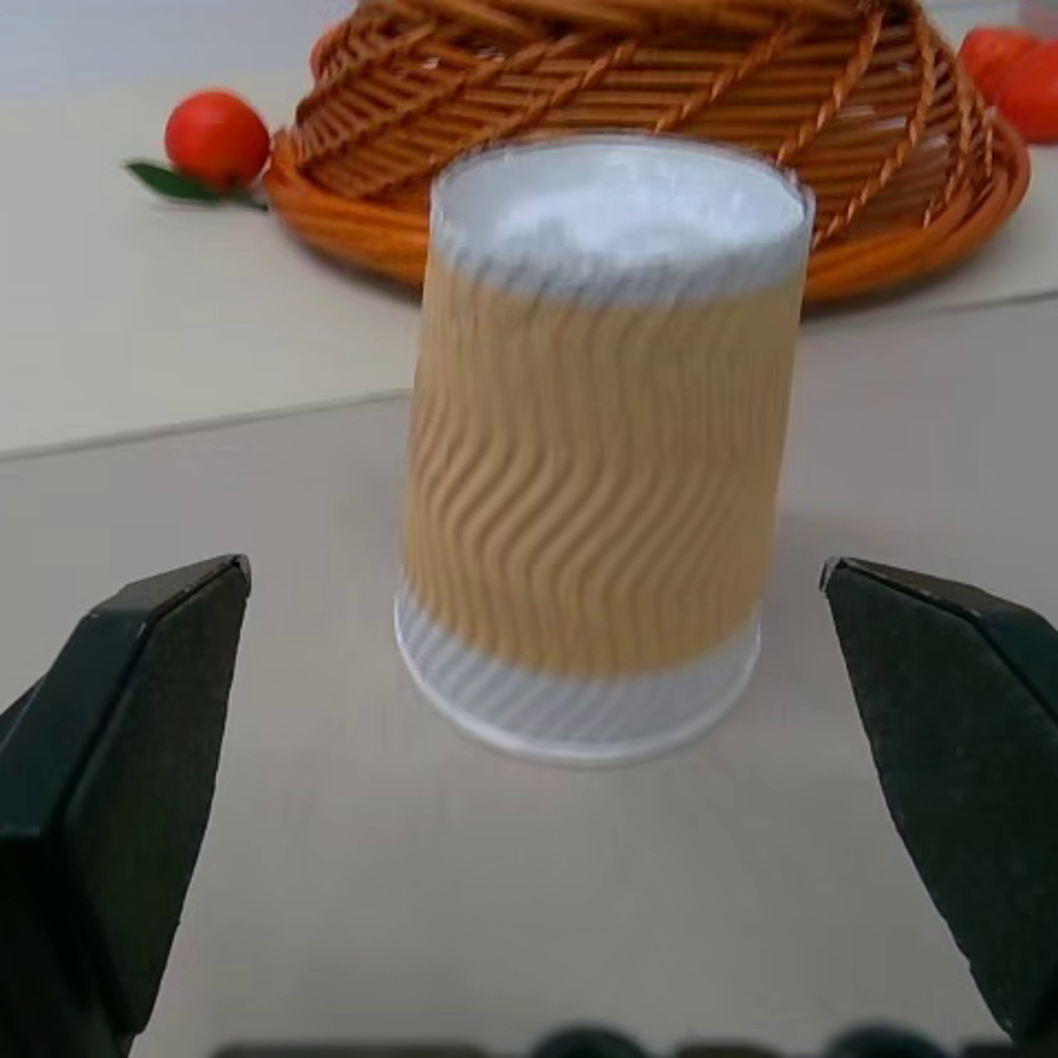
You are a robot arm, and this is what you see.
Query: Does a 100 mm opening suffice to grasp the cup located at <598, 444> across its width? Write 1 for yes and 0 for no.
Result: 1
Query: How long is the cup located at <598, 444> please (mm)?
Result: 102
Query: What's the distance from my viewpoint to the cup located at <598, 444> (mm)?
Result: 116
